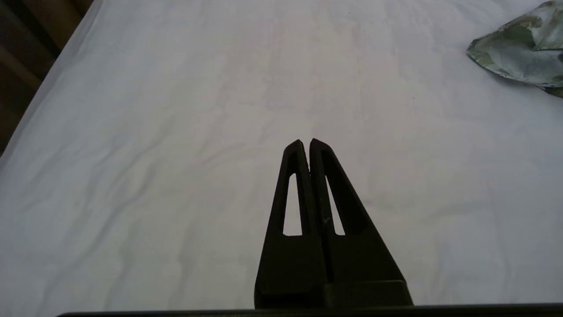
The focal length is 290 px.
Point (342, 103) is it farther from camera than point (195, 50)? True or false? false
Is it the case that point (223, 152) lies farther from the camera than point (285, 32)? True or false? false
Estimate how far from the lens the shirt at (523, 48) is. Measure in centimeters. 39.1 cm
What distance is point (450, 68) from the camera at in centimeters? 42.2 cm
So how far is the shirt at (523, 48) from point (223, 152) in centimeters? 43.1 cm
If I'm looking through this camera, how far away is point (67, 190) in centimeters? 33.1 cm
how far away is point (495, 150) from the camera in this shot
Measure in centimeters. 34.5 cm
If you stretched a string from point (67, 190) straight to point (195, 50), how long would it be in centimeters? 26.8 cm
